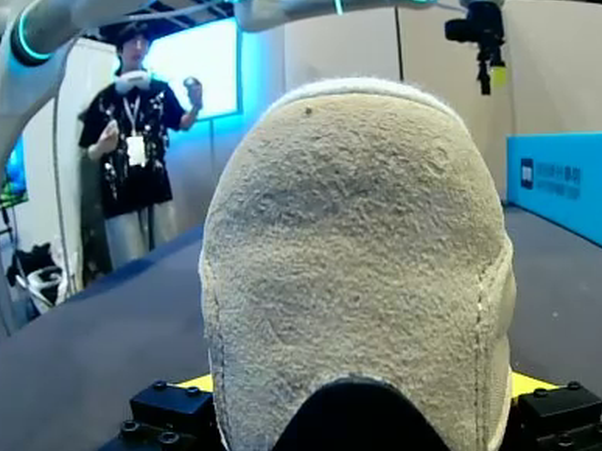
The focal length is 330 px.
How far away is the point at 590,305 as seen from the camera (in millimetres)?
165

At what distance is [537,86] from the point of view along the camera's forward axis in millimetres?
1394

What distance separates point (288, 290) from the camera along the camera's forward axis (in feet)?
0.219

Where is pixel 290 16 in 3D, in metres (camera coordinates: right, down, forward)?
(-0.049, -0.483, 0.649)

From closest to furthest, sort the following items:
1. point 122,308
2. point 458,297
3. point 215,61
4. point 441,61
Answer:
point 458,297, point 122,308, point 441,61, point 215,61

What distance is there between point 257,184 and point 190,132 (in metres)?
2.149

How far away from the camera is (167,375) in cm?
17.3

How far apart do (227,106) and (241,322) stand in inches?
79.84

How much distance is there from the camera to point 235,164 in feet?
0.262

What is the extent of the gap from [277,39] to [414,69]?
0.919m

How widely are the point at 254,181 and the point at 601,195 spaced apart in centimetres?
40.8

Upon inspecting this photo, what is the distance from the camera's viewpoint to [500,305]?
0.061 m

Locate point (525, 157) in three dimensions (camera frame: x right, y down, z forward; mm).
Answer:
(397, -133, 483)

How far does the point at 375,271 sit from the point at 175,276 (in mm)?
340

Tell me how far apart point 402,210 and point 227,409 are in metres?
0.061

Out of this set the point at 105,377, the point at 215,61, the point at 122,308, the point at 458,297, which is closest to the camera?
the point at 458,297

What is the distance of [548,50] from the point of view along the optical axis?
129.4cm

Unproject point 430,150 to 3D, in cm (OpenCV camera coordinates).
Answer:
(2.7, -1.7, 6.5)

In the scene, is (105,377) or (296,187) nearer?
(296,187)

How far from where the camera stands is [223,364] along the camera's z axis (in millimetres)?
71

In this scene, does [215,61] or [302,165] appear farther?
[215,61]

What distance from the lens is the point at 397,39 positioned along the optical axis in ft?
4.676

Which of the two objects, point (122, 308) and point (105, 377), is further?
point (122, 308)
